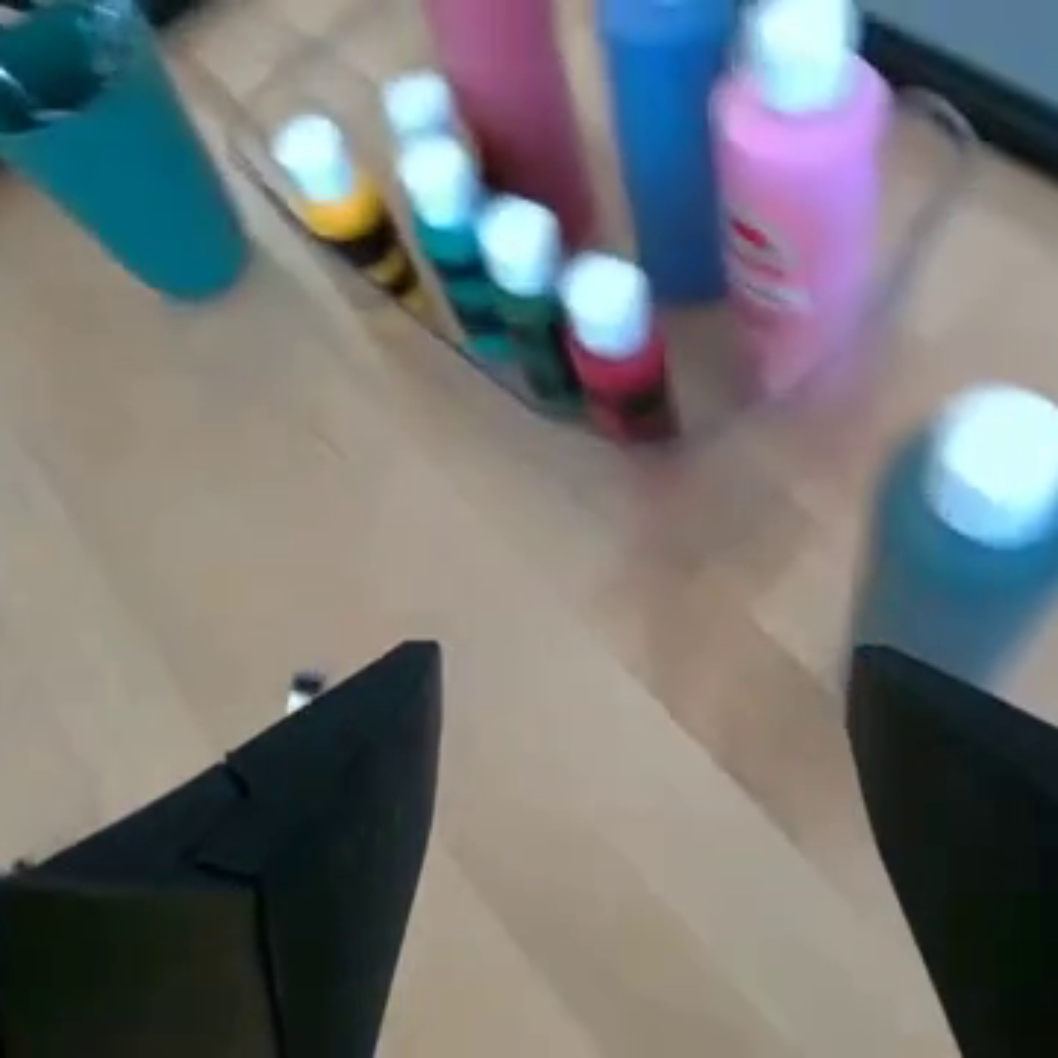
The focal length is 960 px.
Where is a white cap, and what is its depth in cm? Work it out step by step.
Position in the image: (1003, 480)
Edge pixels: (993, 546), (1021, 390)
Size in the image = sqrt((1021 - 993)^2 + (546 - 390)^2) = 158 px
True size ≈ 3.4 cm
Distance = focal length * true size / size in the image = 960 * 3.4 / 158 = 20.7 cm
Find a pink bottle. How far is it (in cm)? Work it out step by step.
Position in the image: (515, 86)
Edge pixels: (469, 128), (573, 108)
Size in the image = sqrt((573 - 469)^2 + (128 - 108)^2) = 106 px
True size ≈ 4.5 cm
Distance = focal length * true size / size in the image = 960 * 4.5 / 106 = 40.8 cm
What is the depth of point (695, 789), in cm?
33.9
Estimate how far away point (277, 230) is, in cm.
50.5
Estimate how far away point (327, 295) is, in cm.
47.8
